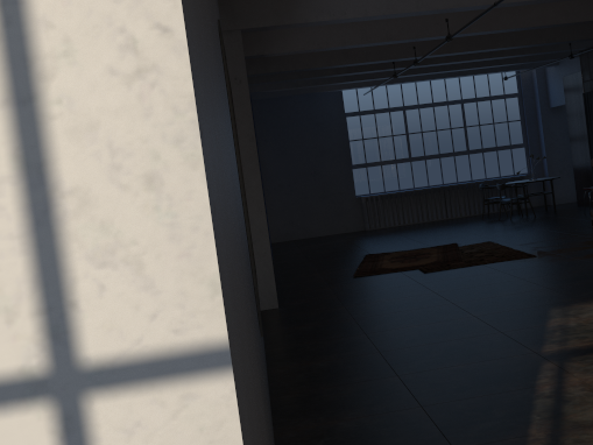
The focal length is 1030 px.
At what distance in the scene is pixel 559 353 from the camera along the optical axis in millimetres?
7756

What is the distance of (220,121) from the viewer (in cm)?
302

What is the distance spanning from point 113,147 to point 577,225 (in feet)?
60.4

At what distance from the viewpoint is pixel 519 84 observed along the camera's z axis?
26.3 m

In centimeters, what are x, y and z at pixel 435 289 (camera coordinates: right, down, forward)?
(170, 83, 1265)

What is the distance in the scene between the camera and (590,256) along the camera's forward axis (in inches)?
539

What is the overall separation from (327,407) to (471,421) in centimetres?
130

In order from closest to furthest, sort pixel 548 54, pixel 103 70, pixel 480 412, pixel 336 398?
pixel 103 70
pixel 480 412
pixel 336 398
pixel 548 54

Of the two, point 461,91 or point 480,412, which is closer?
point 480,412

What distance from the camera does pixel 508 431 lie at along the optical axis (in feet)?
19.2

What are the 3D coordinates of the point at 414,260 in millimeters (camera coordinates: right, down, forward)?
(1871, 606, 16399)

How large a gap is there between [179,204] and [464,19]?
15.1 m

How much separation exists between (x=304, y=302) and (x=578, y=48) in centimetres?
1038

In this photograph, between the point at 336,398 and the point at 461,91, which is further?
the point at 461,91

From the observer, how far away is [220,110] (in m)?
3.31

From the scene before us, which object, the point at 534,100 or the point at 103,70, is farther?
the point at 534,100

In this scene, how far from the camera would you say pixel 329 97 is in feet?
85.3

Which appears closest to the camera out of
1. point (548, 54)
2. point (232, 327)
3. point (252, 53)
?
point (232, 327)

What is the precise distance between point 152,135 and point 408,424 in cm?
530

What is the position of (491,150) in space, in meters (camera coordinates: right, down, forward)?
(5.02, -1.86, 26.35)

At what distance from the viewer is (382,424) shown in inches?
256

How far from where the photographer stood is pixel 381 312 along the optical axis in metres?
11.3

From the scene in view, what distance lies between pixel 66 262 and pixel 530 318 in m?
8.58
